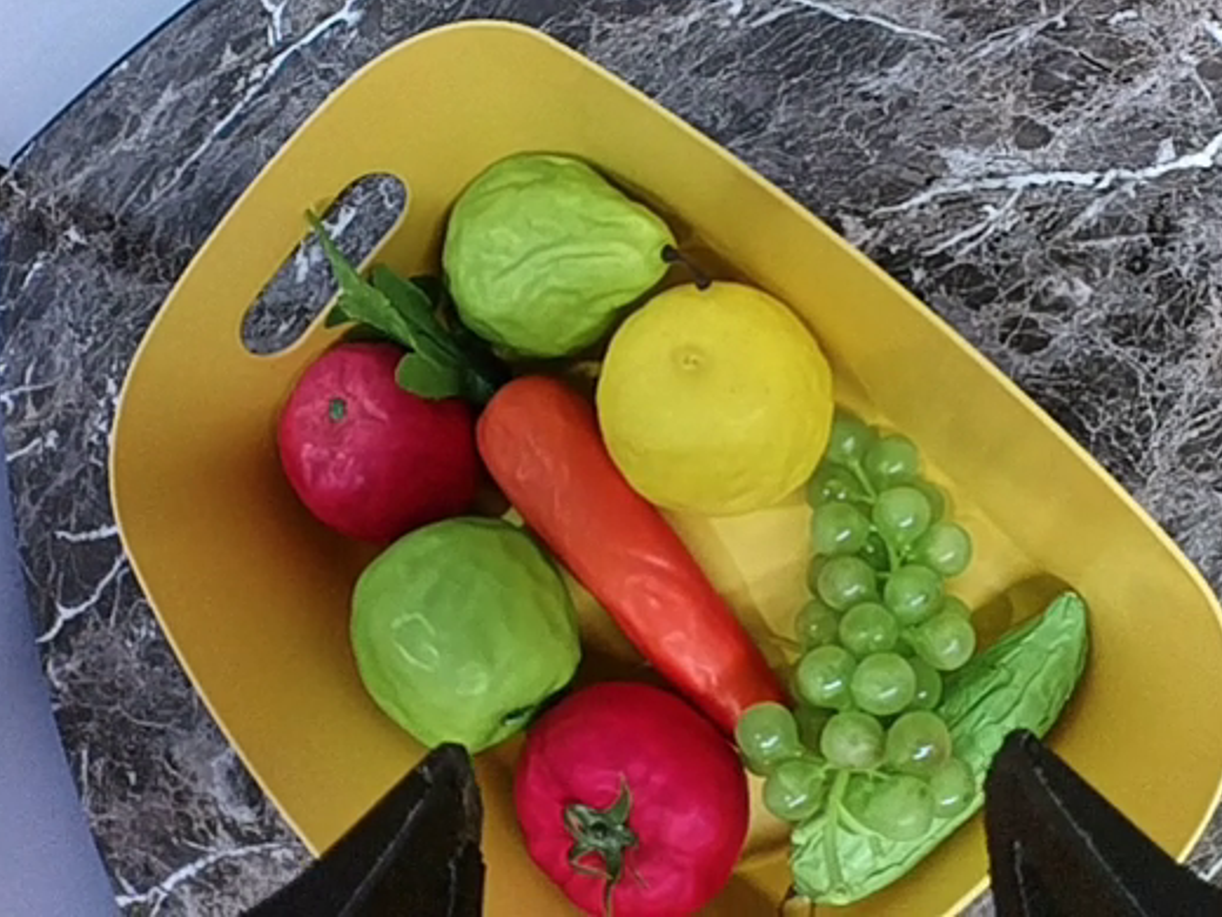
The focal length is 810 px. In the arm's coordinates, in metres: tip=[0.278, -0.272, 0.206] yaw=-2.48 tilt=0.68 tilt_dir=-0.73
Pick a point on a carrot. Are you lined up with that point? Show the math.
Carrot: at (541, 447)
Where the gripper would land if lowered straight down: (803, 653)
Offset right in the image ≈ -0.084 m
Offset up in the image ≈ 0.066 m
Image right, in the arm's axes = (cos(yaw), sin(yaw)) = (cos(-2.48), sin(-2.48)) = (-0.789, -0.614)
Image up, in the arm's axes = (-sin(yaw), cos(yaw)) = (0.614, -0.789)
Move = offset right × image right + offset up × image up = -0.084 × (-0.789, -0.614) + 0.066 × (0.614, -0.789) = (0.107, 0.000) m
Goal = tip + move = (0.278, -0.272) + (0.107, 0.000) = (0.385, -0.272) m
Distance to move = √(0.107² + 0.000²) = 0.107 m
Lined up (within 0.02 m)? 0.107 ≥ 0.02, so no
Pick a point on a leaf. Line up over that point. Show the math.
Leaf: at (426, 377)
Where the gripper would land if lowered straight down: (803, 653)
Offset right in the image ≈ -0.117 m
Offset up in the image ≈ 0.086 m
Image right, in the arm's axes = (cos(yaw), sin(yaw)) = (cos(-2.48), sin(-2.48)) = (-0.789, -0.614)
Image up, in the arm's axes = (-sin(yaw), cos(yaw)) = (0.614, -0.789)
Move = offset right × image right + offset up × image up = -0.117 × (-0.789, -0.614) + 0.086 × (0.614, -0.789) = (0.145, 0.004) m
Goal = tip + move = (0.278, -0.272) + (0.145, 0.004) = (0.423, -0.268) m
Distance to move = √(0.145² + 0.004²) = 0.145 m
Lined up before the move (within 0.02 m)? 0.145 ≥ 0.02, so no
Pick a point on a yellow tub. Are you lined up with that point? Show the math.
Yellow tub: at (245, 577)
Where the gripper would land if lowered straight down: (803, 653)
Offset right in the image ≈ -0.184 m
Offset up in the image ≈ 0.018 m
Image right, in the arm's axes = (cos(yaw), sin(yaw)) = (cos(-2.48), sin(-2.48)) = (-0.789, -0.614)
Image up, in the arm's axes = (-sin(yaw), cos(yaw)) = (0.614, -0.789)
Move = offset right × image right + offset up × image up = -0.184 × (-0.789, -0.614) + 0.018 × (0.614, -0.789) = (0.156, 0.099) m
Goal = tip + move = (0.278, -0.272) + (0.156, 0.099) = (0.434, -0.173) m
Distance to move = √(0.156² + 0.099²) = 0.185 m
Lined up (within 0.02 m)? 0.185 ≥ 0.02, so no
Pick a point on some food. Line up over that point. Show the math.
Food: at (715, 389)
Where the gripper would land if lowered straight down: (803, 653)
Offset right in the image ≈ -0.022 m
Offset up in the image ≈ 0.076 m
Image right, in the arm's axes = (cos(yaw), sin(yaw)) = (cos(-2.48), sin(-2.48)) = (-0.789, -0.614)
Image up, in the arm's axes = (-sin(yaw), cos(yaw)) = (0.614, -0.789)
Move = offset right × image right + offset up × image up = -0.022 × (-0.789, -0.614) + 0.076 × (0.614, -0.789) = (0.064, -0.046) m
Goal = tip + move = (0.278, -0.272) + (0.064, -0.046) = (0.342, -0.318) m
Distance to move = √(0.064² + (-0.046)²) = 0.079 m
Lined up before the move (within 0.02 m)? 0.079 ≥ 0.02, so no
